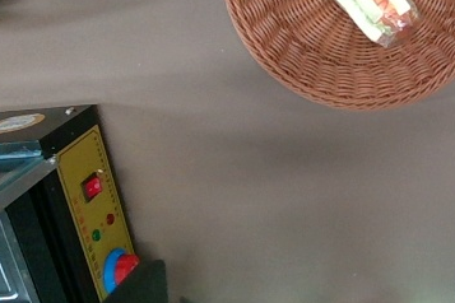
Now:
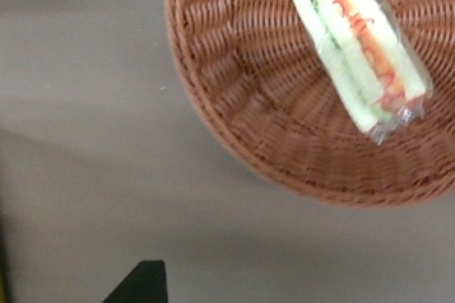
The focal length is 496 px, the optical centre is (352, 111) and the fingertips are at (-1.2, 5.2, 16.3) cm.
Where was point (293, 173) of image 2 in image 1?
[330, 92]
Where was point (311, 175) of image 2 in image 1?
[342, 91]
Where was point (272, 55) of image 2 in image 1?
[299, 11]
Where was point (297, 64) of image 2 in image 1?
[319, 14]
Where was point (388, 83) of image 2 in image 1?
[385, 6]
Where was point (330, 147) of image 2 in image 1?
[353, 71]
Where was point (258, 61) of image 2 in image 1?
[290, 17]
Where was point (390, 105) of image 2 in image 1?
[389, 20]
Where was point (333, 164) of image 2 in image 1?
[357, 82]
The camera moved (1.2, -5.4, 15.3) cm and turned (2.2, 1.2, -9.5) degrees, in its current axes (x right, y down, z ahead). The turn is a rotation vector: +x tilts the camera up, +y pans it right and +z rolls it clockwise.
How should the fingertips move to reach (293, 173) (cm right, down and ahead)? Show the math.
In image 1: (330, 92)
Lens distortion: small
Without the rotation = (330, 92) rotated by (-2.2, -1.2, 9.5) degrees = (322, 107)
Disparity in y = 107 - 173 = -66 px
Pixels from centre = 107 - 111 = -4 px
Depth = (focal length * move down - pixels from centre * move ahead) / disparity = (496 * (-5.4) - (-4) * 15.3) / (-66) = (-2678.4 - (-61.2)) / (-66) = -2617.2 / (-66) = 39.7 cm
Right of the camera = (x - centre x) * depth / focal length = (293 - 352) * 39.7 / 496 = -4.7 cm
Down from the camera = (y - centre y) * depth / focal length = (173 - 111) * 39.7 / 496 = 5.0 cm
Offset = (right, down, depth) - fingertips = (-4.7, 5.0, 39.7) - (-1.2, 5.2, 16.3) = (-3.5, -0.2, 23.4) cm
Would the fingertips close on that exact spot? no
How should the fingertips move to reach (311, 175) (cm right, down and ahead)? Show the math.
In image 1: (342, 91)
Lens distortion: small
Without the rotation = (342, 91) rotated by (-2.2, -1.2, 9.5) degrees = (334, 108)
Disparity in y = 108 - 175 = -67 px
Pixels from centre = 108 - 111 = -3 px
Depth = (focal length * move down - pixels from centre * move ahead) / disparity = (496 * (-5.4) - (-3) * 15.3) / (-67) = (-2678.4 - (-45.9)) / (-67) = -2632.5 / (-67) = 39.3 cm
Right of the camera = (x - centre x) * depth / focal length = (311 - 352) * 39.3 / 496 = -3.2 cm
Down from the camera = (y - centre y) * depth / focal length = (175 - 111) * 39.3 / 496 = 5.1 cm
Offset = (right, down, depth) - fingertips = (-3.2, 5.1, 39.3) - (-1.2, 5.2, 16.3) = (-2.0, -0.1, 23.0) cm
Would the fingertips close on that exact spot? no
